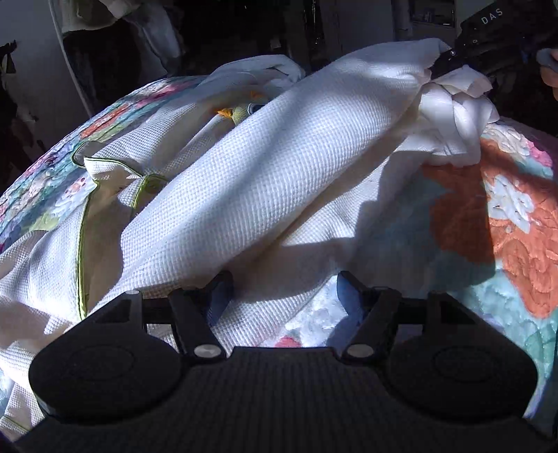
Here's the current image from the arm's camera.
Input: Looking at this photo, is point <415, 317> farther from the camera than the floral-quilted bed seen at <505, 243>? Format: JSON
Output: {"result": false}
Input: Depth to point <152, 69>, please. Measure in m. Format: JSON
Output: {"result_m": 0.971}
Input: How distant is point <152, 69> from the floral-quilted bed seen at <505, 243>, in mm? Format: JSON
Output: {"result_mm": 1339}
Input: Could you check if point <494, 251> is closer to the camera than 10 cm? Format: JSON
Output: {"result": false}
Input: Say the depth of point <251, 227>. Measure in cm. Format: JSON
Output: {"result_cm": 12.4}
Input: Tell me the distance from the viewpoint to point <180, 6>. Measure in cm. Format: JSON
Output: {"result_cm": 89.7}
